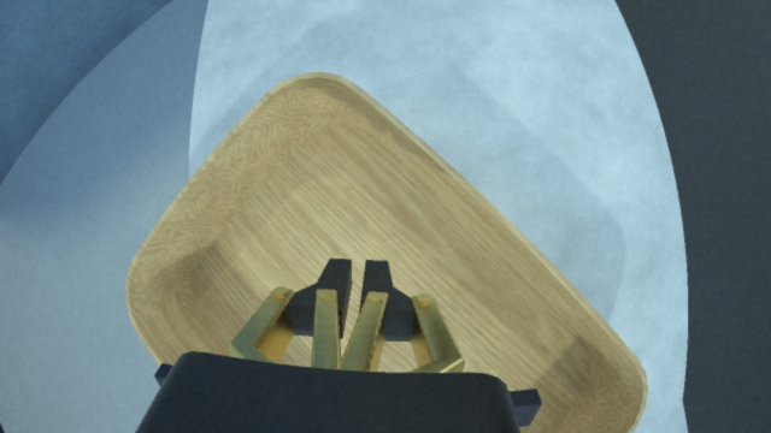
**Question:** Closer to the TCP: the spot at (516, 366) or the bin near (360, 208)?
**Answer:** The bin near (360, 208).

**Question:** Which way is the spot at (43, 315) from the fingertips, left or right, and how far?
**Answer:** Left by 0.418 metres.

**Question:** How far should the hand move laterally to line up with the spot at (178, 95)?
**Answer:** Left by 0.186 metres.

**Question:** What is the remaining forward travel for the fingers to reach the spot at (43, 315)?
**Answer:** 0.074 metres.

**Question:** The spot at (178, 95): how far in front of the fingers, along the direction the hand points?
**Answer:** 0.176 metres.

